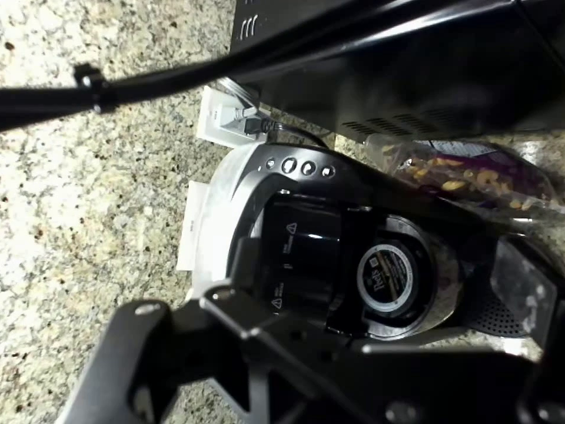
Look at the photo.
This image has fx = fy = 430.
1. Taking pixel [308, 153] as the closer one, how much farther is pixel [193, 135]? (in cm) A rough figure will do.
19 cm farther.
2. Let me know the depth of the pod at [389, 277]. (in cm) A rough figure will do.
The camera is 33 cm from the pod at [389, 277].
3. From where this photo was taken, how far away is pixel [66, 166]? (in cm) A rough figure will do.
Its depth is about 47 cm.
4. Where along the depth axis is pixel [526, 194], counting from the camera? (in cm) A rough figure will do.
Depth: 46 cm.
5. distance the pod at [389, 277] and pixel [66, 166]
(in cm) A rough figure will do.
About 35 cm apart.
